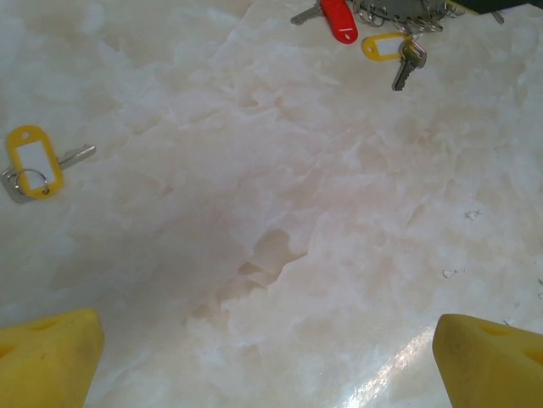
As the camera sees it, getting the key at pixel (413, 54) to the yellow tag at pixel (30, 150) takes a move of 0.264 meters to the left, 0.094 meters down and 0.081 meters back.
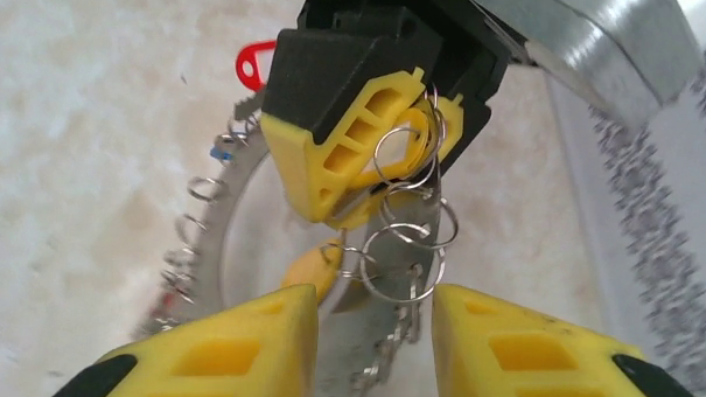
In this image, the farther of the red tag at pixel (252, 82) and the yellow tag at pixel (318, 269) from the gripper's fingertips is the red tag.
